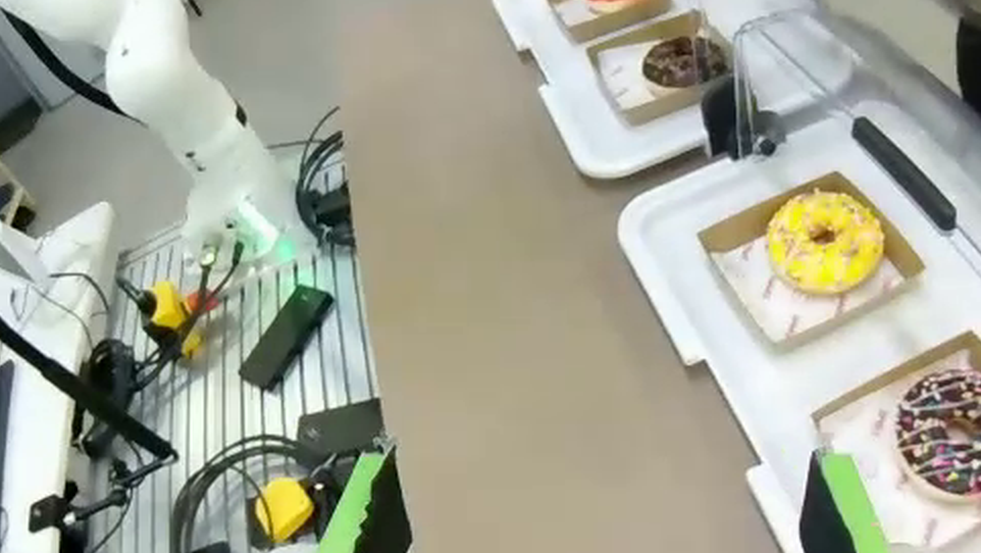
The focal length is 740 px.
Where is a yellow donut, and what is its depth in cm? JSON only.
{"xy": [824, 239], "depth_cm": 57.9}
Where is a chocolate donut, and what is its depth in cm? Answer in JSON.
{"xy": [680, 62], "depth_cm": 75.0}
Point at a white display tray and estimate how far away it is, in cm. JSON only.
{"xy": [776, 388], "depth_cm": 52.8}
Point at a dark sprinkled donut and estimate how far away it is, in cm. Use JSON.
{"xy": [969, 403], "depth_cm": 44.5}
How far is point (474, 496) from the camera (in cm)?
55.2
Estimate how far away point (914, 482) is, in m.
0.44
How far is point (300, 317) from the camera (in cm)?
90.9
